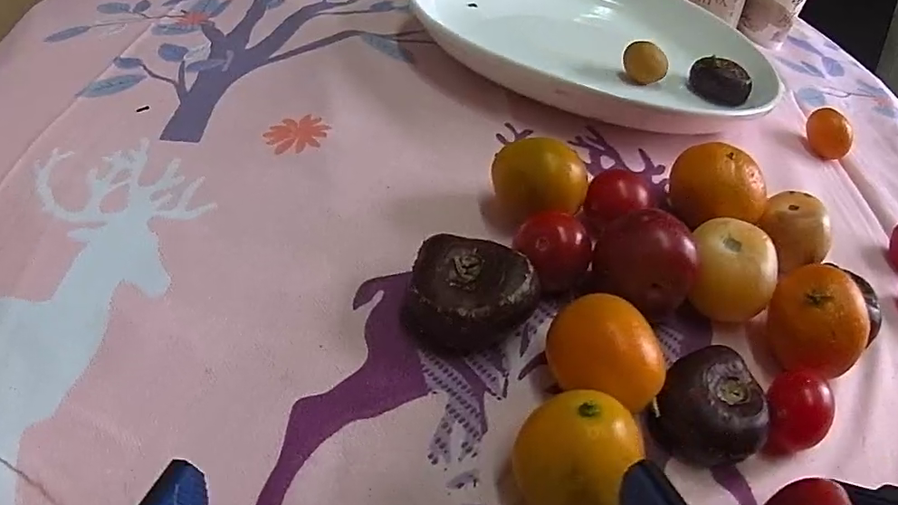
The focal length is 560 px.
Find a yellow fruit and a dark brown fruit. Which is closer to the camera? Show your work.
Yellow fruit: at (538, 173), depth ≈ 20.2 cm
Dark brown fruit: at (467, 291), depth ≈ 17.9 cm
Compare the depths: 17.9 < 20.2
Closer: dark brown fruit
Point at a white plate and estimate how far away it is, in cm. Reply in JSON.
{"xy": [548, 30], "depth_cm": 35.7}
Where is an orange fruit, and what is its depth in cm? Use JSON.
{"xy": [603, 345], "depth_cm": 15.6}
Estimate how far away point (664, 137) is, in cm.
28.4
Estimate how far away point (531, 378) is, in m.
0.184
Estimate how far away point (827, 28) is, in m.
1.005
